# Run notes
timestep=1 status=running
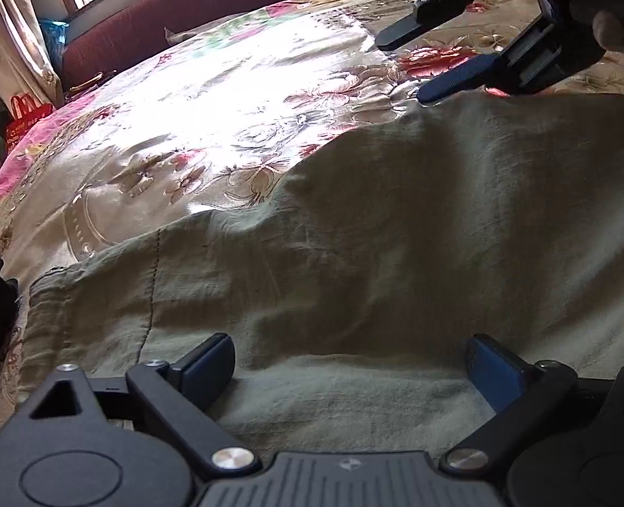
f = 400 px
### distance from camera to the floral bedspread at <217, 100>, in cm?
45.6 cm.

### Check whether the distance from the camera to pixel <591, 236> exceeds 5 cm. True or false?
True.

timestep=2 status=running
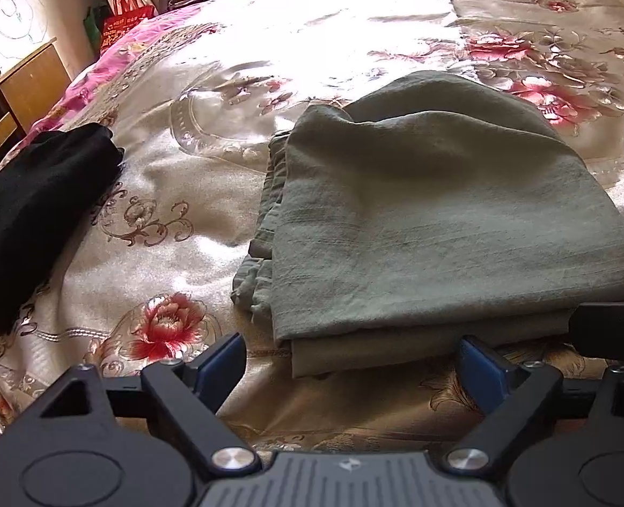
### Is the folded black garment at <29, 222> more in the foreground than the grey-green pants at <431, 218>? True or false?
False.

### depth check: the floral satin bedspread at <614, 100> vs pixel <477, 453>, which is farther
The floral satin bedspread at <614, 100>.

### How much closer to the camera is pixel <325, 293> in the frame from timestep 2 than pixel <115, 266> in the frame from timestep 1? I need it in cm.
3.6 cm.

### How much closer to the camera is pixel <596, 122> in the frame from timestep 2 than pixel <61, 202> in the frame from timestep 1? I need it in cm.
10.4 cm.

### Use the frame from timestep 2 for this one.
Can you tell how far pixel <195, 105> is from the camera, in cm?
43.2 cm.

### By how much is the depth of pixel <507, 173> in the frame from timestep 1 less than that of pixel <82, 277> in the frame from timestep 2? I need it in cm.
14.5 cm.

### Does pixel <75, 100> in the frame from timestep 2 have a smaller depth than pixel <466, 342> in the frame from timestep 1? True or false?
False.

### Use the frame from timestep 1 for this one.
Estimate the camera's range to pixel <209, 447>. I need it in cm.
6.5 cm.

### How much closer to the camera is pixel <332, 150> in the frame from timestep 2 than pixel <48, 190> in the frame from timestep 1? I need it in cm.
17.9 cm.

